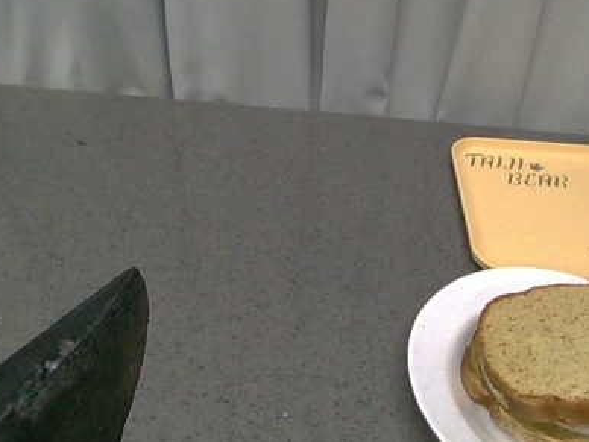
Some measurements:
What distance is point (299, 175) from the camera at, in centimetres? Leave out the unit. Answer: 63.4
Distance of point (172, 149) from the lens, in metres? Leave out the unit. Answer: 0.672
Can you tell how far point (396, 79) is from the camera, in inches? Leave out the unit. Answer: 28.0
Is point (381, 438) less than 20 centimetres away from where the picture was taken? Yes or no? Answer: no
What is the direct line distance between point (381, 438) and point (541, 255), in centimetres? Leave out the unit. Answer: 24.3
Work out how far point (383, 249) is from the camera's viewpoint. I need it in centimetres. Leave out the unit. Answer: 54.0
